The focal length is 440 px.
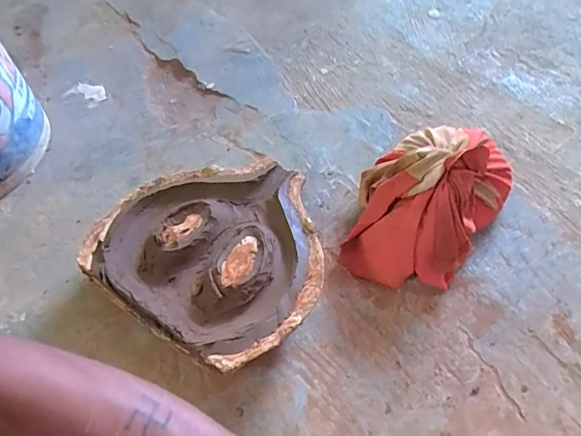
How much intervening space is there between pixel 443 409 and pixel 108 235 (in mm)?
430

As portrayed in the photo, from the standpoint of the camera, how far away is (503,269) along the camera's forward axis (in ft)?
1.754

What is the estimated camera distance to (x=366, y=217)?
550 millimetres

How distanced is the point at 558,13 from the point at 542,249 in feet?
1.604

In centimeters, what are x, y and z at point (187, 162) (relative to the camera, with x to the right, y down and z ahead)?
(-15.9, -8.6, 67.5)

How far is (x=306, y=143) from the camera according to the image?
0.652 m

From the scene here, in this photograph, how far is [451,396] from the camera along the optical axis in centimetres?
46.7

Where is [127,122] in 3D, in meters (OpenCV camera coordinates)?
(-0.264, -0.154, 0.705)

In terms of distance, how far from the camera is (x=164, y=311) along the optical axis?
0.495 m

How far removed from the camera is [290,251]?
1.677 feet

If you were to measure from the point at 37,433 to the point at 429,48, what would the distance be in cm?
75.7

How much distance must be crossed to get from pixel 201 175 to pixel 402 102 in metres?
0.339

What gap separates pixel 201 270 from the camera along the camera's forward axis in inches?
20.70

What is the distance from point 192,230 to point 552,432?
1.455 feet

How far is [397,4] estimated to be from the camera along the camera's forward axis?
2.676 feet

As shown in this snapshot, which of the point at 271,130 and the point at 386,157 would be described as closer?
the point at 386,157

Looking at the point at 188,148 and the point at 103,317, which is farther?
the point at 188,148

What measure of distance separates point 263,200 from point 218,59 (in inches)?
14.89

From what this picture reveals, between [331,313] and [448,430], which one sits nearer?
[448,430]

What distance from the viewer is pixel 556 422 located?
445 millimetres

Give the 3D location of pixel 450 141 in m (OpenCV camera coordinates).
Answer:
(0.208, -0.099, 0.566)

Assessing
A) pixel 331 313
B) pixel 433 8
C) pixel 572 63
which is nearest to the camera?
pixel 331 313

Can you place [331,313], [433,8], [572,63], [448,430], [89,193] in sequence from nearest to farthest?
1. [448,430]
2. [331,313]
3. [89,193]
4. [572,63]
5. [433,8]
